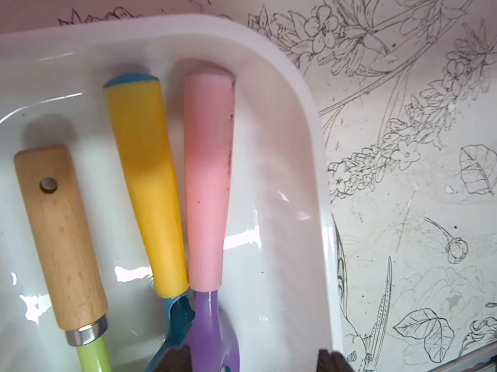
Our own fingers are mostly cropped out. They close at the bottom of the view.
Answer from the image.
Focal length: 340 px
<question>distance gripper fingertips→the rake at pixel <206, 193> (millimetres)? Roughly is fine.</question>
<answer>79 millimetres.</answer>
